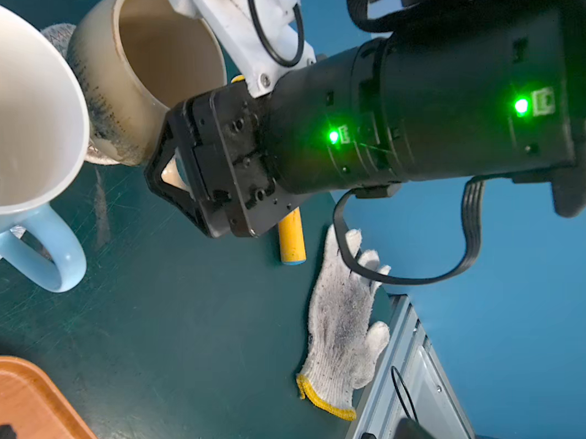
Give me the depth of pixel (423, 154). Answer in cm.
Answer: 14.0 centimetres
Depth of the white glove @ (341, 335) from the viewer? Answer in cm.
Answer: 43.8 centimetres
What is the distance between the camera and pixel (107, 257)? Answer in cm.
Answer: 24.4 centimetres
Please report the distance between the lens and pixel (526, 111). Answer in cm.
Answer: 11.9 centimetres
